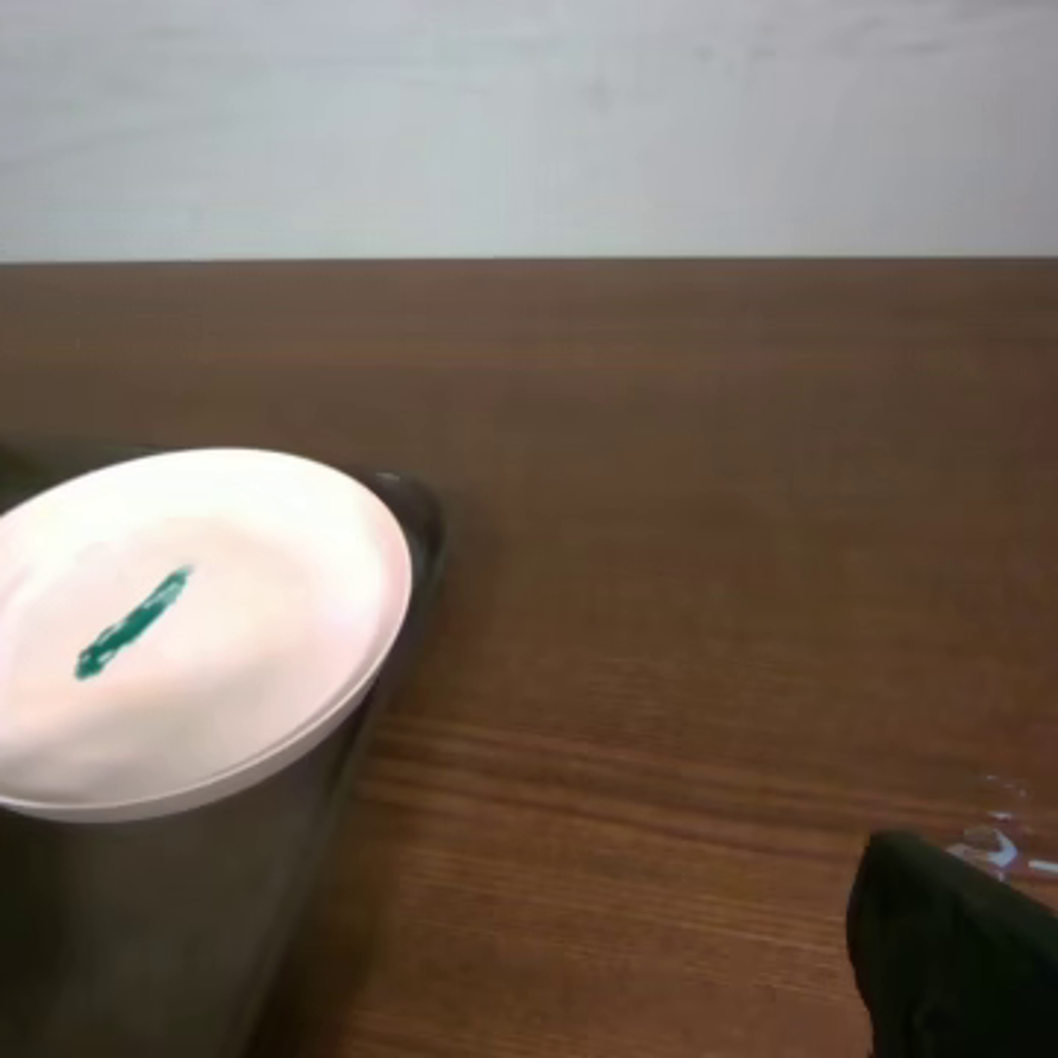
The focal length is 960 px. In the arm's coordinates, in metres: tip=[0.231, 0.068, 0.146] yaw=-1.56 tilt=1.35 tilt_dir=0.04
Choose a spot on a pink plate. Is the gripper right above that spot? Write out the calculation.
Pink plate: at (160, 624)
Spot straight below the gripper: below the image
Gap right in the image ≈ -0.107 m
Gap up in the image ≈ 0.210 m
Image right, in the arm's axes = (cos(yaw), sin(yaw)) = (cos(-1.56), sin(-1.56)) = (0.011, -1.000)
Image up, in the arm's axes = (-sin(yaw), cos(yaw)) = (1.000, 0.011)
Move = gap right * image right + gap up * image up = -0.107 * (0.011, -1.000) + 0.210 * (1.000, 0.011) = (0.209, 0.109) m
Target = tip + move = (0.231, 0.068) + (0.209, 0.109) = (0.440, 0.177) m
Length of the move = sqrt(0.209^2 + 0.109^2) = 0.236 m
Lined up (within 0.02 m)? 0.236 >= 0.02, so no
